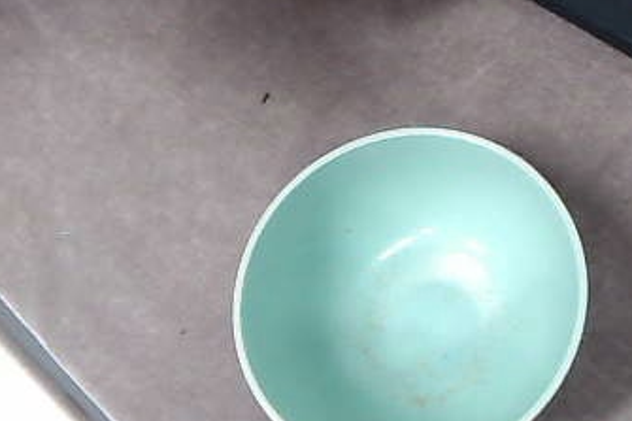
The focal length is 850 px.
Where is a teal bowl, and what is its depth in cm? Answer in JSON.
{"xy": [412, 287], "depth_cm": 33.7}
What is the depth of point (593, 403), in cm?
30.8
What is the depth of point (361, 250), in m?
0.336
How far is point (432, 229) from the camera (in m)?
0.331
